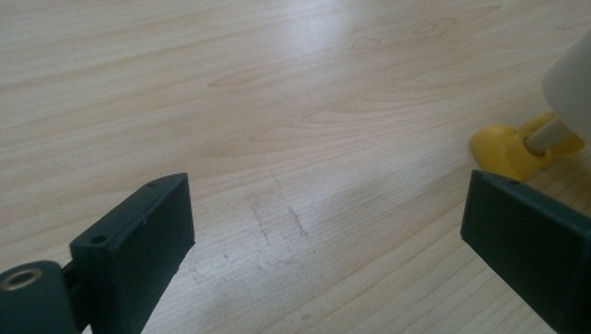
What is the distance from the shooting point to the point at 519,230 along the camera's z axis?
76 mm

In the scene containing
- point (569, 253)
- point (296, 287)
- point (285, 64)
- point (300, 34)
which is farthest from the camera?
point (300, 34)

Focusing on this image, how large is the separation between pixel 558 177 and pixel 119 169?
0.303 meters

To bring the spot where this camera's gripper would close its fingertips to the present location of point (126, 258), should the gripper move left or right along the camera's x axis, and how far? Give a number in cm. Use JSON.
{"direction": "left", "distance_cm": 4.5}

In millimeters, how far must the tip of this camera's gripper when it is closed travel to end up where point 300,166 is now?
85

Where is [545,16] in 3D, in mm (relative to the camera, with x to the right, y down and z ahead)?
(276, -167, 333)

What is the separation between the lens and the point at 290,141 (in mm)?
207

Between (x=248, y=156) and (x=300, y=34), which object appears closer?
(x=248, y=156)

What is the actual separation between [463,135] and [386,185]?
8.3cm

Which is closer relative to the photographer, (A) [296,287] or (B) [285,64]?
(A) [296,287]

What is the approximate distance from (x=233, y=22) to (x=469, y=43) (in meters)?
0.222

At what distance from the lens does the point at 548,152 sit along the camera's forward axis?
193 mm

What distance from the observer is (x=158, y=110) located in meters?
0.204

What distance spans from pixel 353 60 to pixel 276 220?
15.5cm

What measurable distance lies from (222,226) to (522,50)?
327mm

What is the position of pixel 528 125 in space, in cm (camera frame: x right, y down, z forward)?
(15.8, -2.8, 20.3)

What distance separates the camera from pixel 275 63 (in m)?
0.240

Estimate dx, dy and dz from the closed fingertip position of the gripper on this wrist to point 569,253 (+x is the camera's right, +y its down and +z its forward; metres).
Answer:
(0.048, 0.011, -0.051)

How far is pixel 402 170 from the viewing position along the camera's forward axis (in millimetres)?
207

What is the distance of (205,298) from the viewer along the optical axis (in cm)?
15.3

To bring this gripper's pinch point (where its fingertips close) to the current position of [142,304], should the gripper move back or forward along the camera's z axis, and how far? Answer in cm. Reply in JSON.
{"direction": "back", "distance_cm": 4.5}

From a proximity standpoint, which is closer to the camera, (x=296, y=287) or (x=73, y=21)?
(x=296, y=287)

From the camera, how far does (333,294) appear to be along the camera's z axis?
16.2 centimetres

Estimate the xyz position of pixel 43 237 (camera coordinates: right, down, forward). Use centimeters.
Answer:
(-13.2, 3.7, 15.7)

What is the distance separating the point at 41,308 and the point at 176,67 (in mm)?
206

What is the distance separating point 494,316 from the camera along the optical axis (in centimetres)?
16.8

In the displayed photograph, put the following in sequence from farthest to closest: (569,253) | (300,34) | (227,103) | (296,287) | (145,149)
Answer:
(300,34)
(227,103)
(145,149)
(296,287)
(569,253)
